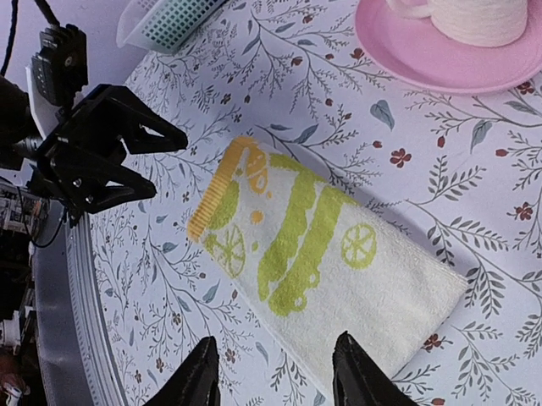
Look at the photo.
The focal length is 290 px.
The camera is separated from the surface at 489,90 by 0.16 m.
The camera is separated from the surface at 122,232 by 0.42 m.
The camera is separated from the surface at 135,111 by 0.20 m.
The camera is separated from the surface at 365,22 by 0.24 m.
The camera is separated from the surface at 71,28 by 0.13 m.
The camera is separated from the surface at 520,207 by 0.15 m.
